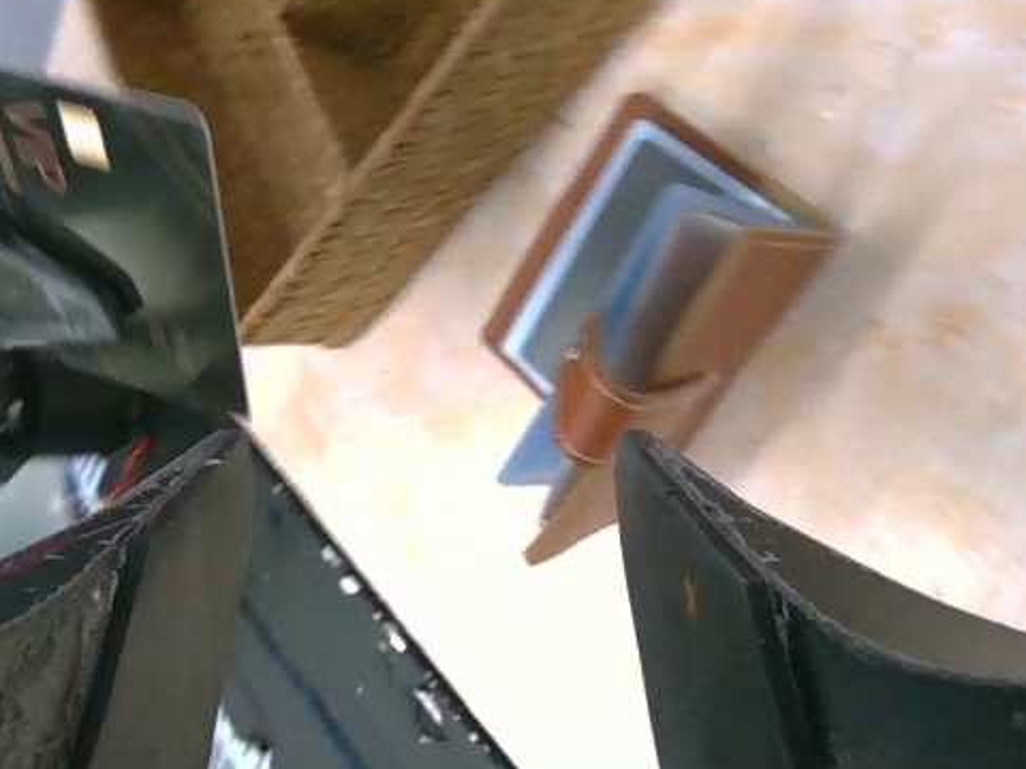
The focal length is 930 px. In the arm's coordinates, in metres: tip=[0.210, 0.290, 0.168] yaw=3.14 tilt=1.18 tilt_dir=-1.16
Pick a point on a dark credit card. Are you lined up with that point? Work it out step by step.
Dark credit card: at (101, 152)
Going straight down, the gripper lands at: (820, 448)
Gap right in the image ≈ -0.056 m
Gap up in the image ≈ 0.055 m
Image right, in the arm's axes = (cos(yaw), sin(yaw)) = (cos(3.14), sin(3.14)) = (-1.000, 0.002)
Image up, in the arm's axes = (-sin(yaw), cos(yaw)) = (-0.002, -1.000)
Move = gap right * image right + gap up * image up = -0.056 * (-1.000, 0.002) + 0.055 * (-0.002, -1.000) = (0.056, -0.055) m
Goal = tip + move = (0.210, 0.290) + (0.056, -0.055) = (0.266, 0.235) m
Length of the move = sqrt(0.056^2 + (-0.055)^2) = 0.078 m
Lined up (within 0.02 m)? 0.078 >= 0.02, so no
